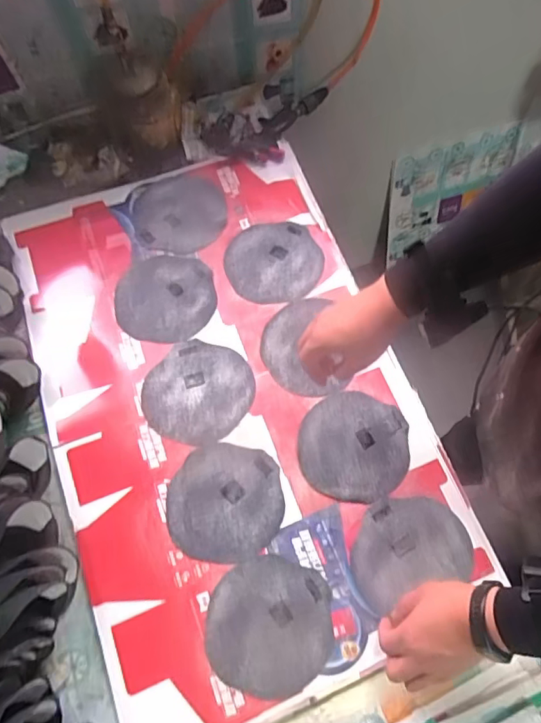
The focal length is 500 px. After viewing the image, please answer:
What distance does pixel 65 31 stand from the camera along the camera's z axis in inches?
33.82

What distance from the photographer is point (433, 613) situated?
1.539ft

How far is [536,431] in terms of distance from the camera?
471mm

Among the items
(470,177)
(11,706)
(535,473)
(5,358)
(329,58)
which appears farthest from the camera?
(470,177)

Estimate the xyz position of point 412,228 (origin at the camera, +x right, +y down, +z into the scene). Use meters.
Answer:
(0.463, -0.402, 1.511)

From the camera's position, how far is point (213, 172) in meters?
0.89

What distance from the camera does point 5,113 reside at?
3.038ft

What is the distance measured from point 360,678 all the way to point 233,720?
14.7 centimetres

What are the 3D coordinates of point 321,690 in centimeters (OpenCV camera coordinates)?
(6.7, 37.9, 55.2)

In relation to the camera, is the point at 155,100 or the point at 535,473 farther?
the point at 155,100

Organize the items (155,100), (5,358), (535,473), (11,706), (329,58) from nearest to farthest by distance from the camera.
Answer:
1. (535,473)
2. (11,706)
3. (5,358)
4. (155,100)
5. (329,58)

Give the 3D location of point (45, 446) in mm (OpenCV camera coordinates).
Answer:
(-280, 116, 701)

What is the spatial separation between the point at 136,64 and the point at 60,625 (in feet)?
2.62

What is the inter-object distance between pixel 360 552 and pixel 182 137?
74.9 centimetres

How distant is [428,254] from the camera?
0.47 m

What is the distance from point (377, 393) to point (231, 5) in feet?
2.40

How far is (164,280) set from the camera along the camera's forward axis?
802 millimetres

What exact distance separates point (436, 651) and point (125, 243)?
71.7cm

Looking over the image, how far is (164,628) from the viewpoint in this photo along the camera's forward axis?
0.60 meters

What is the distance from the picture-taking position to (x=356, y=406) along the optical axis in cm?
67.9

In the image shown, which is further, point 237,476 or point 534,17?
point 534,17

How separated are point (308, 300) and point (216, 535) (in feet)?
1.16

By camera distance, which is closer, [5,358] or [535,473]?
[535,473]
